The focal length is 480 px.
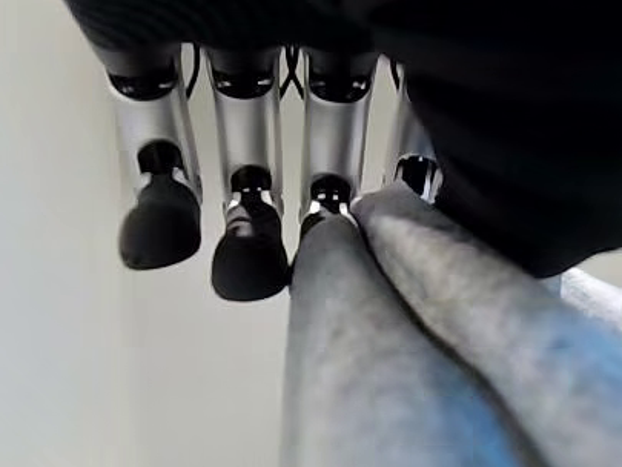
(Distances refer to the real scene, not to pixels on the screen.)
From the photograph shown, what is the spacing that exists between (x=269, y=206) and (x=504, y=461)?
10.3 cm

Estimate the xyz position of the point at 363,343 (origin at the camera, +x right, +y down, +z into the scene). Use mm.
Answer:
(9, 19, 81)

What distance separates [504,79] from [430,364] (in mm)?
42

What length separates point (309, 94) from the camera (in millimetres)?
140

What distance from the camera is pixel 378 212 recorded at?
0.341ft

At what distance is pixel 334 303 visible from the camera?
0.295 feet

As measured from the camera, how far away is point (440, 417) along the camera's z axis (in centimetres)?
6.8

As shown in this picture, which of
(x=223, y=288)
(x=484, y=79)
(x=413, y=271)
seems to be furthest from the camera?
(x=223, y=288)

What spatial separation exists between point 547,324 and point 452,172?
28 millimetres

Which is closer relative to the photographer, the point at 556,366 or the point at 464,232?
the point at 556,366

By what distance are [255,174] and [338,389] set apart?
0.090m

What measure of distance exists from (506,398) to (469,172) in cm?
3.5

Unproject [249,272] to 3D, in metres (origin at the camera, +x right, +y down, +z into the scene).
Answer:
(-0.016, 0.010, 0.125)

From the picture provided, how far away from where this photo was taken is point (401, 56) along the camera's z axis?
68 millimetres

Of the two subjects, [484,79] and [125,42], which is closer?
[484,79]

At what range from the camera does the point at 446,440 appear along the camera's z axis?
0.065 metres

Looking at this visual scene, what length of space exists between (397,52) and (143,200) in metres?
0.076

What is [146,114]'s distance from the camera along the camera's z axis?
4.75 inches

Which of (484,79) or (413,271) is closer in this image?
(484,79)

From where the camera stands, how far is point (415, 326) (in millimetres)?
84

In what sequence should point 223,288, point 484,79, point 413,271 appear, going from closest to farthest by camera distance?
point 484,79
point 413,271
point 223,288

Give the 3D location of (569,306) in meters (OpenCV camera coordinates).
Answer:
(0.039, 0.011, 0.075)

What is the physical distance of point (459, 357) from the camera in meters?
0.078
